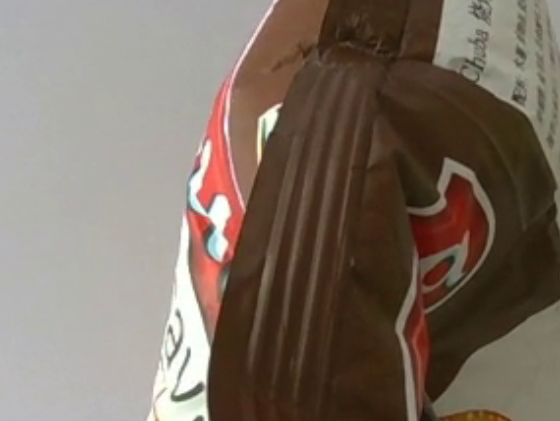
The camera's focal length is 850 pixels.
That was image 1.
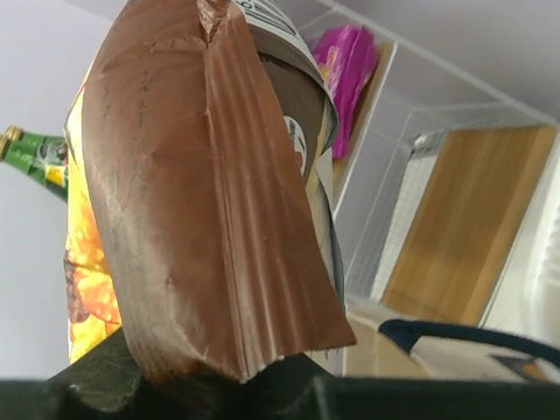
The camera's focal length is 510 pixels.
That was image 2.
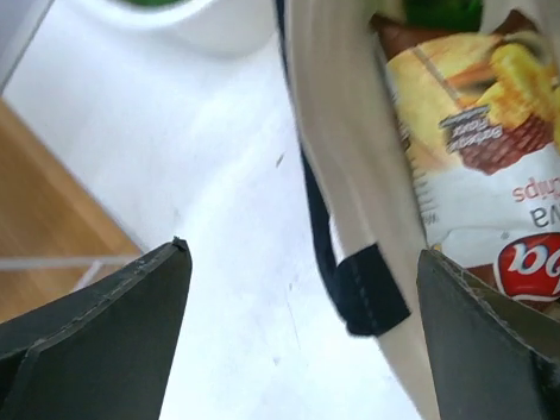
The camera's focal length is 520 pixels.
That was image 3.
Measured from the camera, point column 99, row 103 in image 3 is 59.4 centimetres away.
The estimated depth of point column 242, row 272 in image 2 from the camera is 8.7 centimetres.
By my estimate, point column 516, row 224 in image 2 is 65.7 centimetres from the camera.
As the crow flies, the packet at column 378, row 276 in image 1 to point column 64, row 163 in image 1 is 43.3 centimetres.
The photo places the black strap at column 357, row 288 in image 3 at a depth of 23.6 centimetres.
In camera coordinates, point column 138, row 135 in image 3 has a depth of 57.2 centimetres.
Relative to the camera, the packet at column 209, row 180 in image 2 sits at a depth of 9.4 centimetres.
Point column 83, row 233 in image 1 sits 53.0 centimetres from the camera.
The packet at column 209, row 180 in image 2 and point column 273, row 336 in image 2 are 3.1 centimetres apart.
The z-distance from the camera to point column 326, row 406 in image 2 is 3.5 centimetres.
